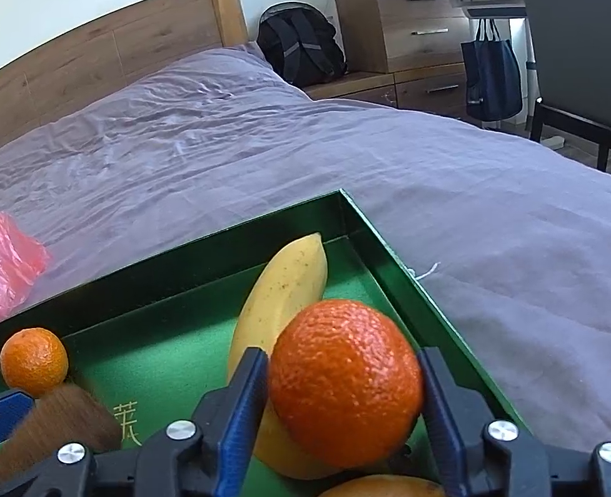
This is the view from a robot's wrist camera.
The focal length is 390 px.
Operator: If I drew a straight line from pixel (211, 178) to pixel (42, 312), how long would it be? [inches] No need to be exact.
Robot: approx. 9 in
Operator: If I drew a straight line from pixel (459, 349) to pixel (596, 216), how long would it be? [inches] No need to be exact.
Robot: approx. 6 in
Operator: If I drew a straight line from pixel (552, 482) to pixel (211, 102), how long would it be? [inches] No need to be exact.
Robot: approx. 44 in
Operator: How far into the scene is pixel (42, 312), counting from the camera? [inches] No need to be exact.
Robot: approx. 8 in
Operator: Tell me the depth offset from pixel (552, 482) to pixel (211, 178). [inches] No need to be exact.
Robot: approx. 14 in
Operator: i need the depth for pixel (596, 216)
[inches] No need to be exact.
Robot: approx. 7 in
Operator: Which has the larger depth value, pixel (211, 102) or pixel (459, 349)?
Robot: pixel (211, 102)
